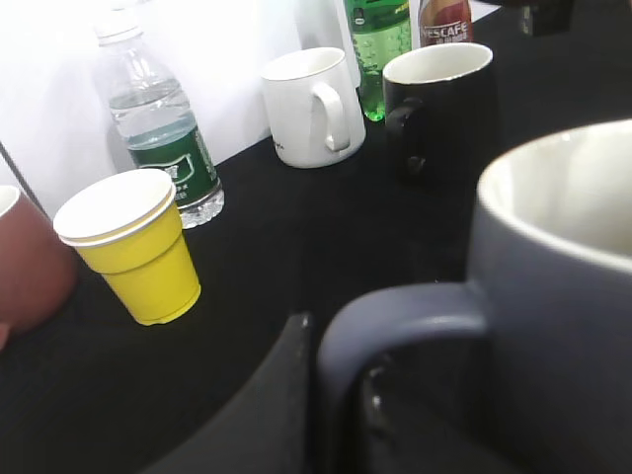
The Euclidean distance from the white mug near 310,103 to the black mug near 443,99 measures 4.8 in.
Of the two, the black mug near 443,99 and the yellow cup near 134,247, the farther is the black mug.
In this image, the depth of the white mug near 310,103 is roughly 16.2 in.
In camera coordinates, the spot at 423,19 has a depth of 20.7 in.
The spot at 128,314 appears at a camera distance of 12.8 in.
The spot at 468,99 lies at roughly 13.3 in from the camera.
The distance from the spot at 363,75 to the spot at 309,214 is 7.3 in.
The distance from the camera to the spot at 425,163 comes out to 14.1 in.
